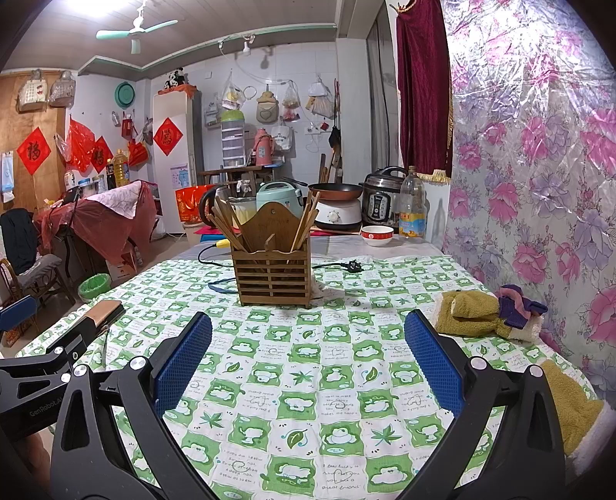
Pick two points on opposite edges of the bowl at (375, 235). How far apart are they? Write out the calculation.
Physical span ≈ 11.1 cm
Edges: (361, 236), (392, 236)
Span in pixels = 392 - 361 = 31 px
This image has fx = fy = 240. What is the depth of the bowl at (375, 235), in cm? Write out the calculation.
Depth = focal length · physical span / span in pixels = 240 · 11.1 / 31 = 85.9 cm
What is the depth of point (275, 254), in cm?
42.2
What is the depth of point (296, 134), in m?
2.354
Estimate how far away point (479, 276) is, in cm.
57.9
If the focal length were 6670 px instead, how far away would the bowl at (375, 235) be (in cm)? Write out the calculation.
Depth = focal length · physical span / span in pixels = 6670 · 11.1 / 31 = 2388.3 cm
